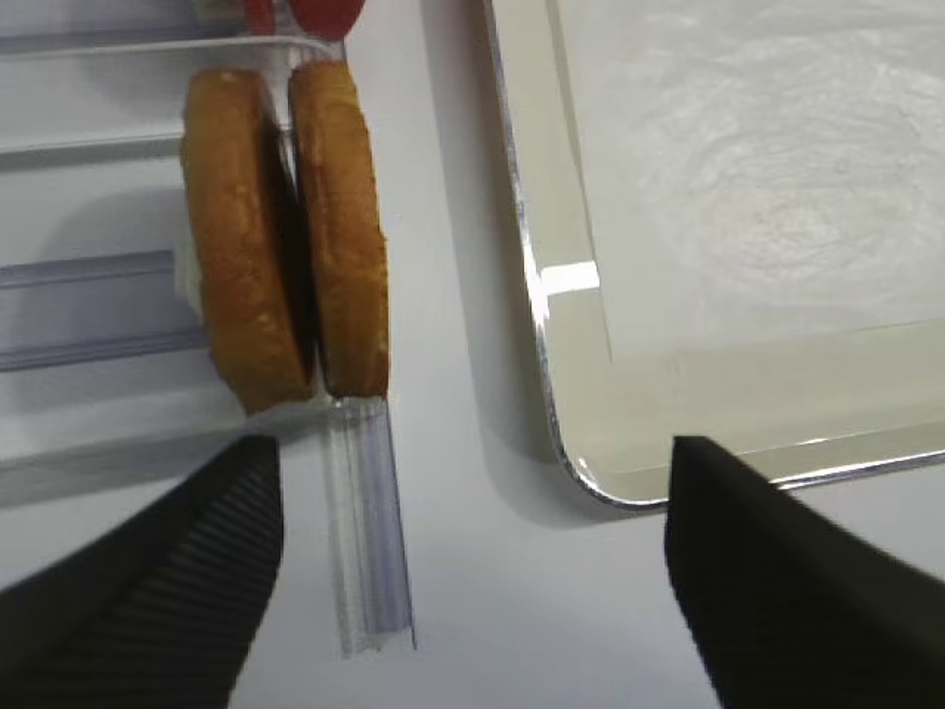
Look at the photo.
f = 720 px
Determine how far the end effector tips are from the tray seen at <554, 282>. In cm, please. 16.3 centimeters
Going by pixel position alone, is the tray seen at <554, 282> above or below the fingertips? above
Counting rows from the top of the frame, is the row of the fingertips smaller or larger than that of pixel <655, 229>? larger
